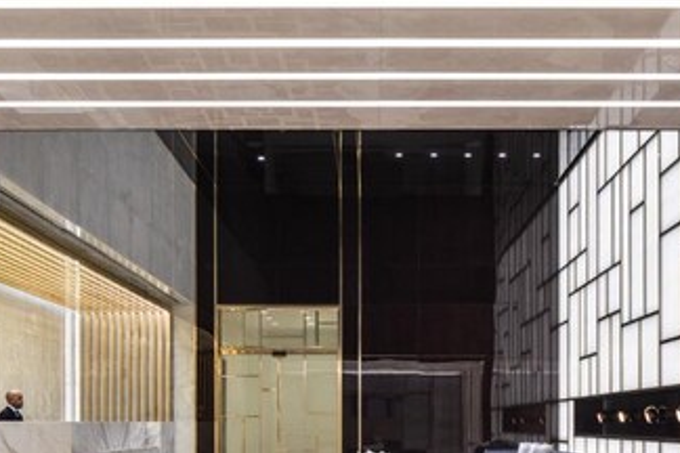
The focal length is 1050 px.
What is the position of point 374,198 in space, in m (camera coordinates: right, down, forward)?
(0.52, -0.42, 15.81)

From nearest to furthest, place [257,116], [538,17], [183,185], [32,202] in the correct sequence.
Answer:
1. [538,17]
2. [257,116]
3. [32,202]
4. [183,185]

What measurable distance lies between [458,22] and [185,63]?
1485mm

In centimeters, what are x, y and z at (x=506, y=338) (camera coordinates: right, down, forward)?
(242, 163, 1507)

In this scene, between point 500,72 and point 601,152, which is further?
point 601,152

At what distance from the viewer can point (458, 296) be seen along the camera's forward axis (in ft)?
50.6

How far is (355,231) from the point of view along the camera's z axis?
15.9 meters

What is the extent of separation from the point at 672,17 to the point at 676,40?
0.32 m

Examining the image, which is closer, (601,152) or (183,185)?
(601,152)

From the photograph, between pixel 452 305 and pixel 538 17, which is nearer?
pixel 538 17

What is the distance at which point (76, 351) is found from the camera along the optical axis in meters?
17.7

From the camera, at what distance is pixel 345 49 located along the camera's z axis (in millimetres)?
5366

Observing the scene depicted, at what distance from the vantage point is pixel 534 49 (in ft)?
17.5

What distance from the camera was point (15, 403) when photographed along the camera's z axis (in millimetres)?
11114

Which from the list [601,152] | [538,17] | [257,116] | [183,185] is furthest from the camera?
[183,185]

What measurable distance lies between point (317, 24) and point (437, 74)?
912mm

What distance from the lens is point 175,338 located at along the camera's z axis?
640 inches

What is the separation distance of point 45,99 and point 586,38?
3.12m

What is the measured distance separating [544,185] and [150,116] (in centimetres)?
928

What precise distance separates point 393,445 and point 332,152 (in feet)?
14.6

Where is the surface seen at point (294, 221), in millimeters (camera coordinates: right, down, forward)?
(-680, -72, 15982)

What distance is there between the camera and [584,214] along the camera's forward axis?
13653mm

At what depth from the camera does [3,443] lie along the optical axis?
10.8m
